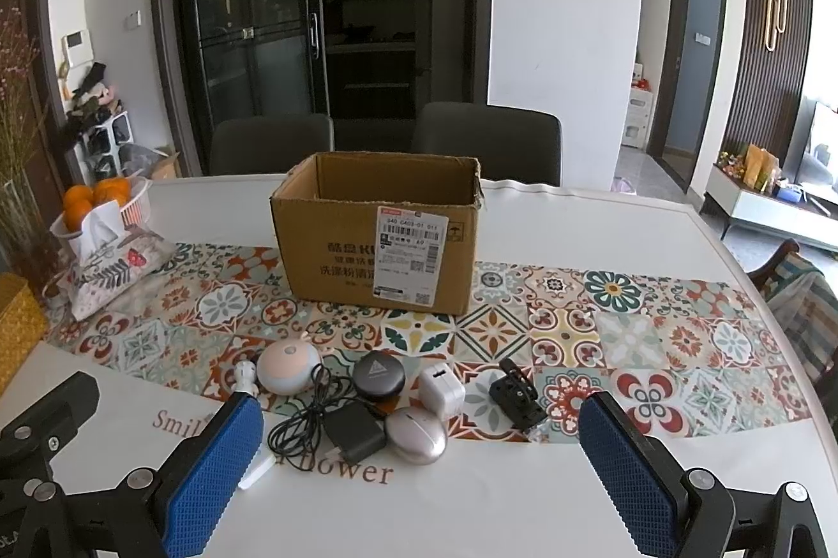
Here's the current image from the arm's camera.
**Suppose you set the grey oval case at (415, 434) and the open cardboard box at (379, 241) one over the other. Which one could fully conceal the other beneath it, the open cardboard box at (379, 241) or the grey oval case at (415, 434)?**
the open cardboard box

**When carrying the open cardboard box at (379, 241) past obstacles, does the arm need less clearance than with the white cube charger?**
no

